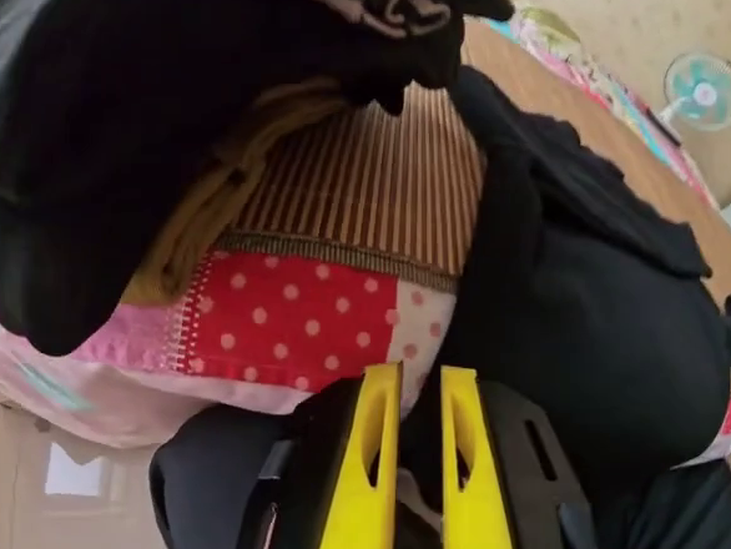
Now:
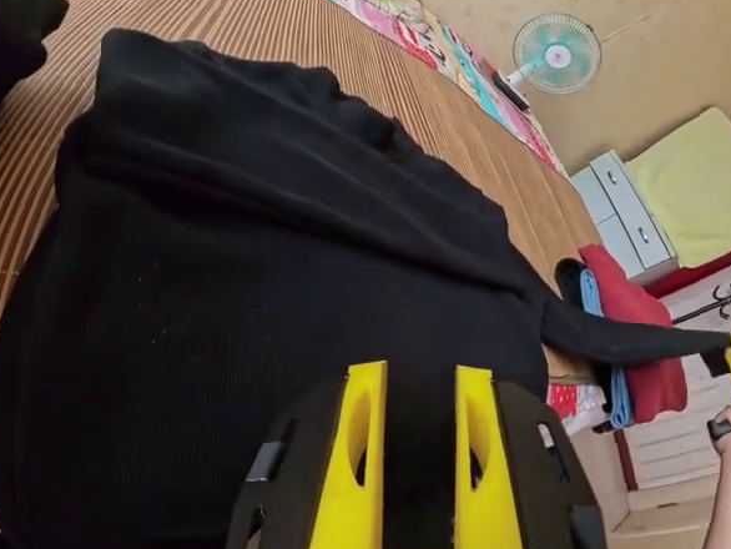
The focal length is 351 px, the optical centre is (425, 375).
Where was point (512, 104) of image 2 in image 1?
[668, 141]
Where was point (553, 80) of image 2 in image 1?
[702, 117]
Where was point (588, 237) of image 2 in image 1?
out of view
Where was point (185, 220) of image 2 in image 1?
[554, 229]
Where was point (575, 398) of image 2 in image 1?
out of view
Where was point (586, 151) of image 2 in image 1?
out of view
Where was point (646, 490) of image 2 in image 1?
out of view
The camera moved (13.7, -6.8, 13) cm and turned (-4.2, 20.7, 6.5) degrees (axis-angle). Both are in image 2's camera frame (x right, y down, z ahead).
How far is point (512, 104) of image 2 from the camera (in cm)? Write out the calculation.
Match in image 1: (668, 141)
Lens distortion: too large to triangulate
Depth ≈ 127.0 cm
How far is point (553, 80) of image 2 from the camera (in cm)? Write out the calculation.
Match in image 1: (702, 117)
Lens distortion: too large to triangulate
Depth ≈ 122.0 cm
